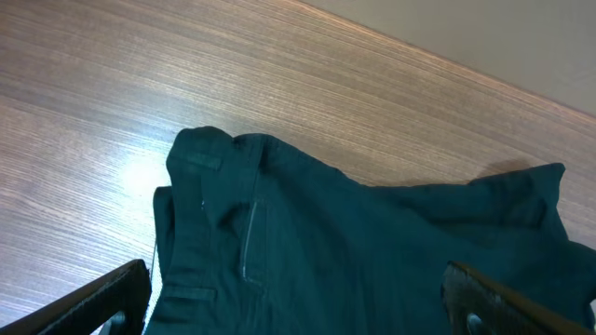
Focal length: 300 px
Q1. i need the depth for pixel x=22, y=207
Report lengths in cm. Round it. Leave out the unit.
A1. 32

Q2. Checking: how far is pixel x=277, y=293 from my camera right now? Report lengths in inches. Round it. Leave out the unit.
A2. 13

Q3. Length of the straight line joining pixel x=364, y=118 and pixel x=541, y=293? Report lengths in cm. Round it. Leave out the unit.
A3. 29

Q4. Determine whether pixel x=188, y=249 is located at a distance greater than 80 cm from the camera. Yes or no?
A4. no

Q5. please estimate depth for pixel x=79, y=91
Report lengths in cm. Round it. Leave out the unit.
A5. 36

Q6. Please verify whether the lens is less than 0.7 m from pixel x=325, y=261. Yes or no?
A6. yes

